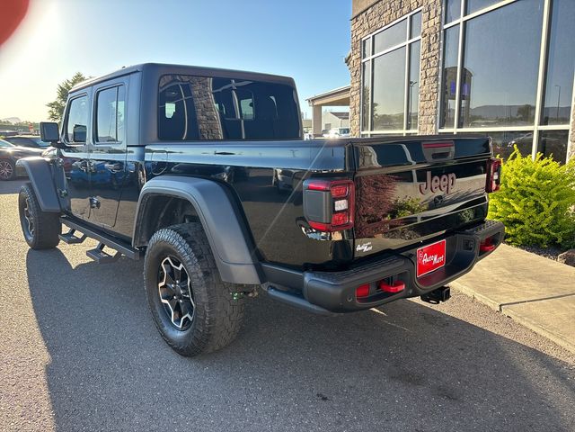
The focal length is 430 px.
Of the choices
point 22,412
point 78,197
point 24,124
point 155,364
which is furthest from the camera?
point 24,124

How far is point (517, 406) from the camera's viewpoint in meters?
2.46

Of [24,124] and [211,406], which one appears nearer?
[211,406]

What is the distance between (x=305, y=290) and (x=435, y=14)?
776 centimetres

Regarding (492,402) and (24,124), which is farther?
(24,124)

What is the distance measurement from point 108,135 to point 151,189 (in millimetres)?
1202

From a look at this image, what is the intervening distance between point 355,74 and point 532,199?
7313 millimetres

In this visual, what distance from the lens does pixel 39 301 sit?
409 cm

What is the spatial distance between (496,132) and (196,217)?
5.84 m

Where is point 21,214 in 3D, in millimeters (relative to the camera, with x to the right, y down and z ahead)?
(-3761, -19, 6105)

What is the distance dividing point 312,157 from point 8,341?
2.81 metres

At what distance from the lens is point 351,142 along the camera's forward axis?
2154 mm

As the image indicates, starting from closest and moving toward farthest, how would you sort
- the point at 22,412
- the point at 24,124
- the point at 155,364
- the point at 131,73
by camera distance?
1. the point at 22,412
2. the point at 155,364
3. the point at 131,73
4. the point at 24,124

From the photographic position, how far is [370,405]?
8.15 ft

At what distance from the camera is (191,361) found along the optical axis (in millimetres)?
2990

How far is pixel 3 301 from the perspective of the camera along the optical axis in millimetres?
4113

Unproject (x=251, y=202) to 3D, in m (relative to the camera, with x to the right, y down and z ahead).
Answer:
(-0.22, -0.08, 2.56)

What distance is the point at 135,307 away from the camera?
393cm

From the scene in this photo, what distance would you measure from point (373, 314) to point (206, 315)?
1585mm

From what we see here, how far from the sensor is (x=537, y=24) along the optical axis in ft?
20.4

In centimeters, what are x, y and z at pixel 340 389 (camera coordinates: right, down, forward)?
(33, 106, 265)

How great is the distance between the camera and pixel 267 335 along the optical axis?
3357 mm
